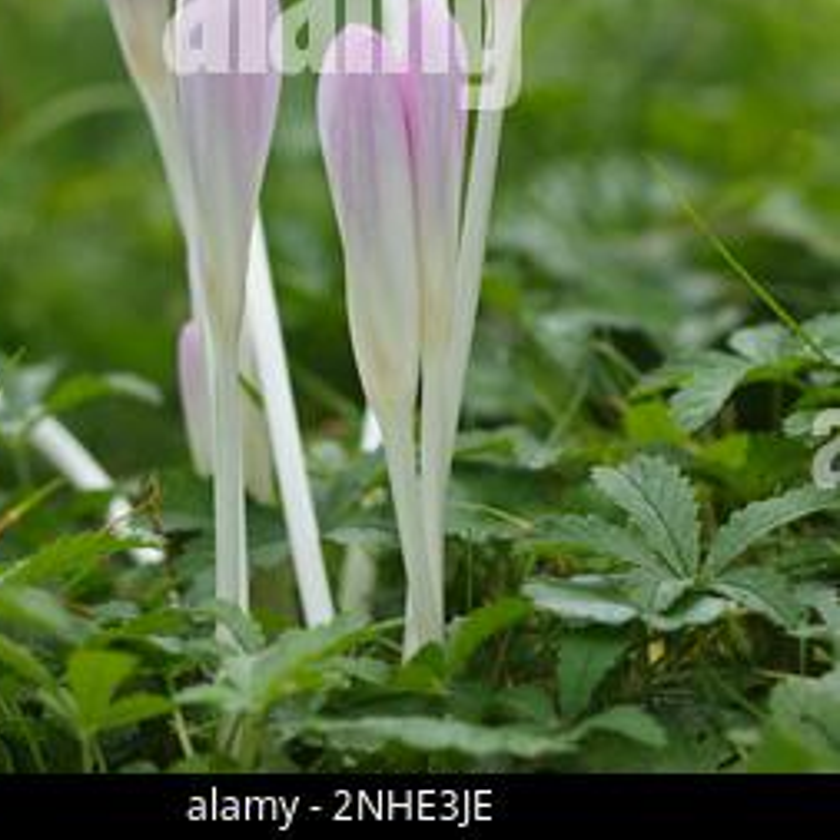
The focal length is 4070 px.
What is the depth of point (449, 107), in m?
0.41
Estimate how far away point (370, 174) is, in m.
0.41
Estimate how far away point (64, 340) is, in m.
0.60
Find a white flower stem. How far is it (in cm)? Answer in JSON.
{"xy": [393, 18], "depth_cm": 50.3}
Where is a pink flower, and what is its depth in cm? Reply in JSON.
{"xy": [400, 253], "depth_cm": 41.0}
